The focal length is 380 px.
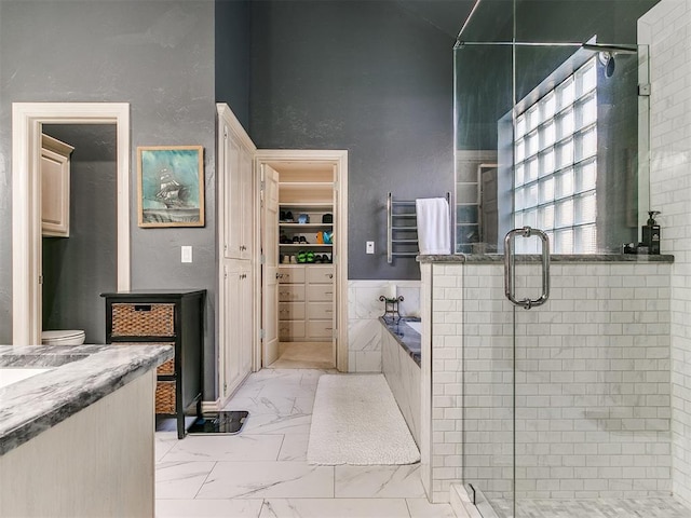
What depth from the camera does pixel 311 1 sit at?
3572mm

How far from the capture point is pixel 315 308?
482 centimetres

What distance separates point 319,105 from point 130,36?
1565 mm

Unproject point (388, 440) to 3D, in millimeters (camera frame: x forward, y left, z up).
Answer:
(2084, -233, -995)

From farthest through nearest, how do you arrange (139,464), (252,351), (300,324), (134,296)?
1. (300,324)
2. (252,351)
3. (134,296)
4. (139,464)

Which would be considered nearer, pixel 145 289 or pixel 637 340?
pixel 637 340

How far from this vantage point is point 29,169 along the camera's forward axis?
102 inches

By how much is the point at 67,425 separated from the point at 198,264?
81.7 inches

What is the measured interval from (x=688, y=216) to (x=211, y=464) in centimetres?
234

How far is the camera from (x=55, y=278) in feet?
9.98

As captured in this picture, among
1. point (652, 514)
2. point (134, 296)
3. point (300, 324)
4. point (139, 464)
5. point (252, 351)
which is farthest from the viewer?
point (300, 324)

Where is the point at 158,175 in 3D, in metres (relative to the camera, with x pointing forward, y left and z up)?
(2.54, 1.25, 0.56)

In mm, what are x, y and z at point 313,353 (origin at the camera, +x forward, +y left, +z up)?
(4230, 354, -1049)

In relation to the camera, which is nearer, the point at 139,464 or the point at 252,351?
the point at 139,464

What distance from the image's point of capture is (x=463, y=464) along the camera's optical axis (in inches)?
63.5

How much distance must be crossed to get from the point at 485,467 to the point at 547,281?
792mm

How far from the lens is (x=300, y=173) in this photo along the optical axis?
519cm

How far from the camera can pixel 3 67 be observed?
8.41 ft

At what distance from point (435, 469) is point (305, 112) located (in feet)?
10.1

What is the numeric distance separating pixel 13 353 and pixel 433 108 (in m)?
3.59

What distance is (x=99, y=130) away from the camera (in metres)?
3.18

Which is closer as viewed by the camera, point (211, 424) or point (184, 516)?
point (184, 516)

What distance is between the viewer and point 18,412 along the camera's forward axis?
48cm
